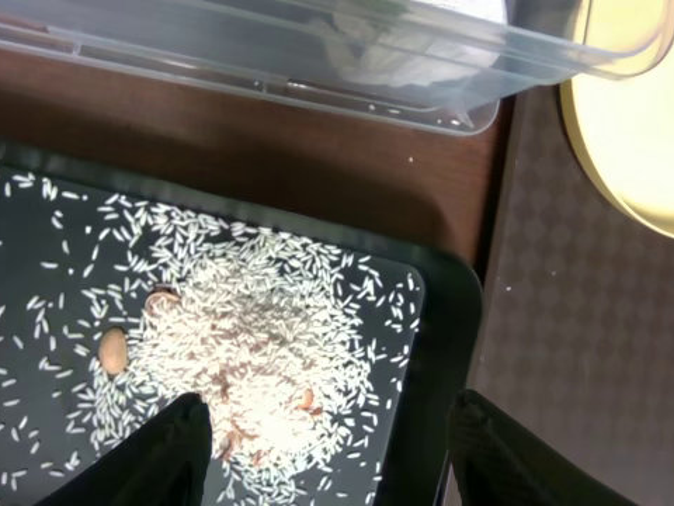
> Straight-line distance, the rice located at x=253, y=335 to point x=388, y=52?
About 136mm
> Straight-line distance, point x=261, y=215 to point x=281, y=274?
About 32mm
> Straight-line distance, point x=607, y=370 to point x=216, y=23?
About 281mm
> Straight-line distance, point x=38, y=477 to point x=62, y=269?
About 95mm
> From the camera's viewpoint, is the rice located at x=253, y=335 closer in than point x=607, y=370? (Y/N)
Y
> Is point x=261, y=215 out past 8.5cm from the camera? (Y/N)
Y
